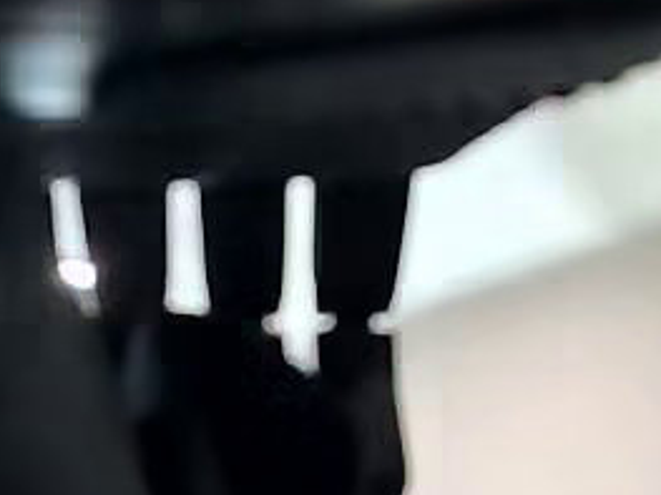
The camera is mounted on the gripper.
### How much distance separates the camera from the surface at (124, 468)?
~7.2cm

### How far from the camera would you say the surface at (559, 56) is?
~7.7cm

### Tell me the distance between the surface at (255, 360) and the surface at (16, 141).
~5.2cm

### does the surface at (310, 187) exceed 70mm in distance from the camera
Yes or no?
yes

